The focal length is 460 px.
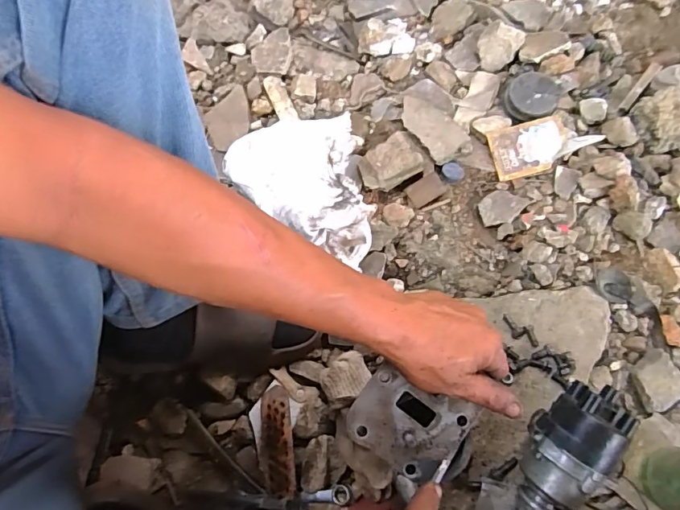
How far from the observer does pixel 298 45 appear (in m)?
0.734

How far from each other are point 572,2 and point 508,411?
26.77 inches

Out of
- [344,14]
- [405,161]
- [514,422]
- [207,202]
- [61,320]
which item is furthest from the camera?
[344,14]

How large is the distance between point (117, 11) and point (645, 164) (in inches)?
25.41

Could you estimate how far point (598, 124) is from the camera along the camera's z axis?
0.647 meters

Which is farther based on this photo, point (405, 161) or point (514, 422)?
point (405, 161)

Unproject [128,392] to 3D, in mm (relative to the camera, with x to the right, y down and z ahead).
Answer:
(-260, 168, 569)

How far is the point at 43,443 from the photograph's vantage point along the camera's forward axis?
361mm

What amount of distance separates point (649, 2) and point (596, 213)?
38.0cm

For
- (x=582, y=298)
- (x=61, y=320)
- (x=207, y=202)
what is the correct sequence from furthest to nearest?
(x=582, y=298) > (x=61, y=320) > (x=207, y=202)

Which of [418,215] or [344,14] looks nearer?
[418,215]

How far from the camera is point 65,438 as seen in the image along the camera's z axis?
38.3cm

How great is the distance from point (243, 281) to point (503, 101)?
0.539 meters

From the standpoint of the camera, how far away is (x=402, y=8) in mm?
746

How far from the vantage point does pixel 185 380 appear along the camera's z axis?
1.878 feet

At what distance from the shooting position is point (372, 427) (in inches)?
15.49

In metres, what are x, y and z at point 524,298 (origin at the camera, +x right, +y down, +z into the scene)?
(0.223, 0.052, 0.563)

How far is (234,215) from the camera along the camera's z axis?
29.0cm

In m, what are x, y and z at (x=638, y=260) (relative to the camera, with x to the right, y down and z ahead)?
(0.376, 0.007, 0.585)

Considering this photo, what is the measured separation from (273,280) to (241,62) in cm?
53.7

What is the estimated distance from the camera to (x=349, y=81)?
2.321ft

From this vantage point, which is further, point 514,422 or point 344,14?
point 344,14

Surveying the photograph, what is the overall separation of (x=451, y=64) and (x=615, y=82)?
0.234m
